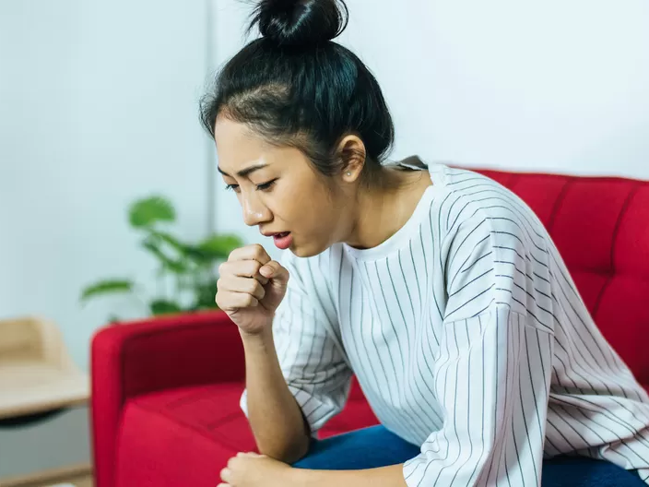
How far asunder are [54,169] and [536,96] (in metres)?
1.66

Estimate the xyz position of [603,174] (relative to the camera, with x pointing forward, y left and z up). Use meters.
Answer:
(1.95, -0.61, 0.15)

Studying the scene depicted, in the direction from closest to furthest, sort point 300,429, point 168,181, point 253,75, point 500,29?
point 253,75 < point 300,429 < point 500,29 < point 168,181

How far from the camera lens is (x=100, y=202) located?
3095 millimetres

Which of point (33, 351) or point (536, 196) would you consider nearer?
point (536, 196)

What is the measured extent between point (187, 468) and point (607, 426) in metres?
0.77

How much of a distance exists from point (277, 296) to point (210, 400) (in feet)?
2.13

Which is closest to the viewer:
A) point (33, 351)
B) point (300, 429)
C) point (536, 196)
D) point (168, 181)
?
point (300, 429)

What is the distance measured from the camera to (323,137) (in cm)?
110

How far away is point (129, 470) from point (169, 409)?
0.16m

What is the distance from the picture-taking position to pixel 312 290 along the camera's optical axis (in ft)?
4.40

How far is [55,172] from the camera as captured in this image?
3.00 m

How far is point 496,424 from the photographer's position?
1.01m

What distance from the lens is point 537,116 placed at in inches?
82.3

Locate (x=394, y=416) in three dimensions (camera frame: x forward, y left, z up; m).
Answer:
(1.31, -0.10, -0.25)

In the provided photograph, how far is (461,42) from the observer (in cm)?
228

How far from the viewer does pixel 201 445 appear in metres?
1.59

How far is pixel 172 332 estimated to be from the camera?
1891 mm

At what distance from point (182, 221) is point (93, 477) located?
1440 millimetres

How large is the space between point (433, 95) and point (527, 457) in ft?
4.81

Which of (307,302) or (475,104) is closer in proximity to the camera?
(307,302)

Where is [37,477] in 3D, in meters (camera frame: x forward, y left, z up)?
(2.12, 0.67, -0.55)
